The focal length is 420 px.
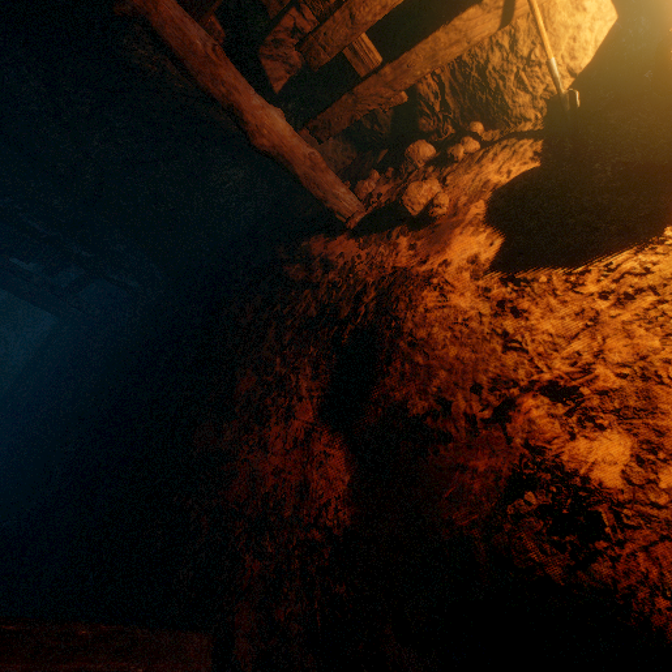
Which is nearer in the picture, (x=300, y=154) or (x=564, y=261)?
(x=564, y=261)

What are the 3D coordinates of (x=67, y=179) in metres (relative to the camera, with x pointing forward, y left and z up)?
(6.25, 3.99, 2.35)

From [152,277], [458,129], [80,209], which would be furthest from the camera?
[152,277]

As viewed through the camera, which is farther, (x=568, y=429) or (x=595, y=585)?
(x=568, y=429)

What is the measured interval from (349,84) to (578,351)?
354 centimetres

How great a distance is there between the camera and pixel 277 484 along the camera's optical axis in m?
3.25

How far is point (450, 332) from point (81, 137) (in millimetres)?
5715

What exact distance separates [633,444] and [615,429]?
9cm

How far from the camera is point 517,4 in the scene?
104 inches

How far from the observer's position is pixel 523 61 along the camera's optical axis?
298cm

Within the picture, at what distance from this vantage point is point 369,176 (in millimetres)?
4593

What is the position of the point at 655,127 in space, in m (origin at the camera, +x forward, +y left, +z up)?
(2.46, -1.98, 1.29)

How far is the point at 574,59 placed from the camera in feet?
9.11

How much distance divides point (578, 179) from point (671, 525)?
2.07 metres

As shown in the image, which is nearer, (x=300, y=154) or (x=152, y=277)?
(x=300, y=154)

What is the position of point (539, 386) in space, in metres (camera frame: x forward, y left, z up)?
(2.16, -1.07, -0.26)

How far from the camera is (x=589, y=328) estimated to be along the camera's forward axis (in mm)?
2172

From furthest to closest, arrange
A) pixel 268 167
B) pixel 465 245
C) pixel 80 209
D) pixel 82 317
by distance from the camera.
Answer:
1. pixel 82 317
2. pixel 80 209
3. pixel 268 167
4. pixel 465 245

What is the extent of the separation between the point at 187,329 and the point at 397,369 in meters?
4.20

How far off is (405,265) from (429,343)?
1.09m

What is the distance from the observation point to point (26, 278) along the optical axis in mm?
8992

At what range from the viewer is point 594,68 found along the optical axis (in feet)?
9.09

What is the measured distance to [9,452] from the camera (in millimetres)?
8804
